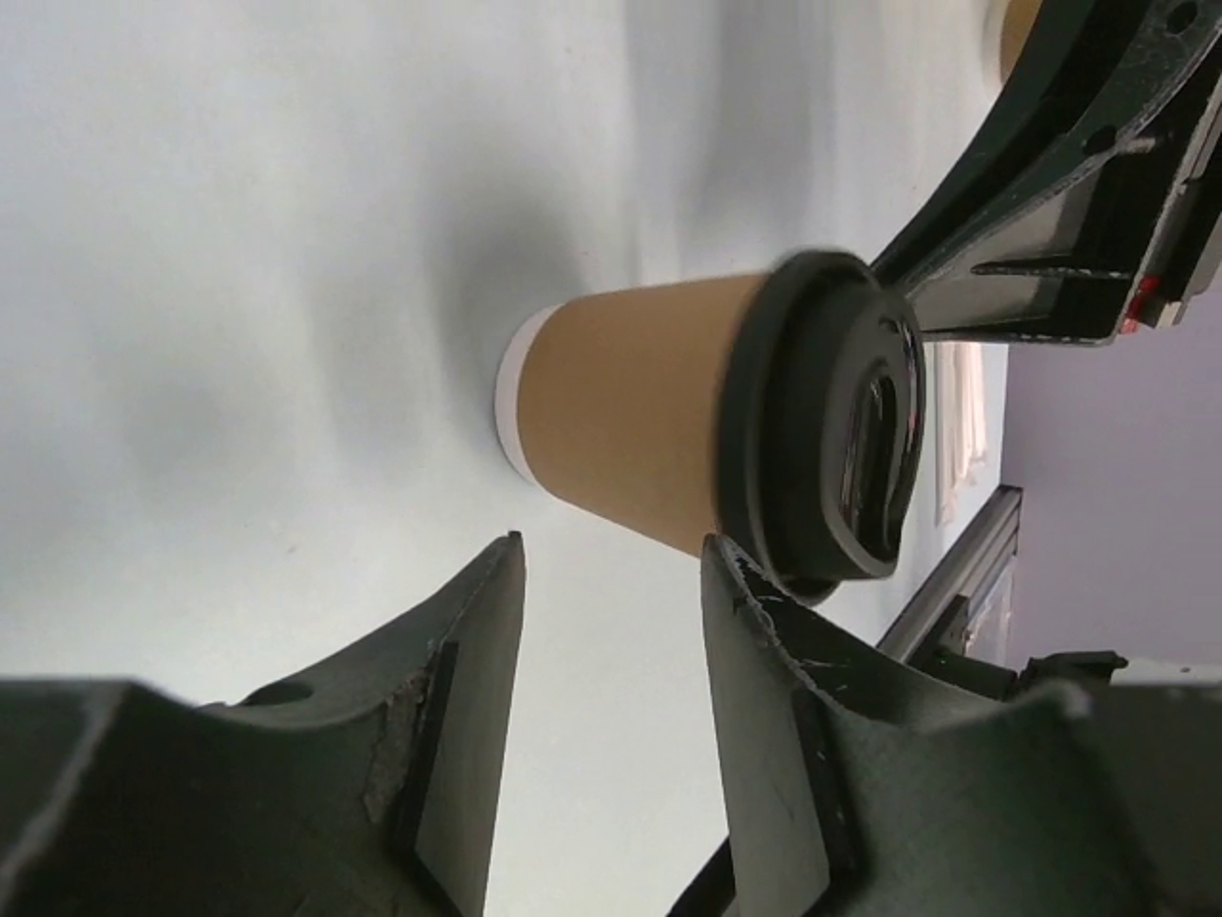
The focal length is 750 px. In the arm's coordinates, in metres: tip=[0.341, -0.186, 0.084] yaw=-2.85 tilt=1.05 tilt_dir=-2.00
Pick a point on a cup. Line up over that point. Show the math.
Cup: pixel (642, 428)
Going straight down, the gripper lands at: (393, 500)
Offset right in the picture ≈ 0.029 m
Offset up in the picture ≈ 0.021 m
Picture right, in the arm's axes = (cos(yaw), sin(yaw)) = (cos(-2.85), sin(-2.85)) = (-0.958, -0.287)
Picture up, in the arm's axes = (-sin(yaw), cos(yaw)) = (0.287, -0.958)
Move = offset right × picture right + offset up × picture up = 0.029 × (-0.958, -0.287) + 0.021 × (0.287, -0.958) = (-0.022, -0.028) m
Goal = tip + move = (0.341, -0.186) + (-0.022, -0.028) = (0.319, -0.214) m
Length of the move = √((-0.022)² + (-0.028)²) = 0.036 m
Lined up before the move (within 0.02 m)? 0.036 ≥ 0.02, so no
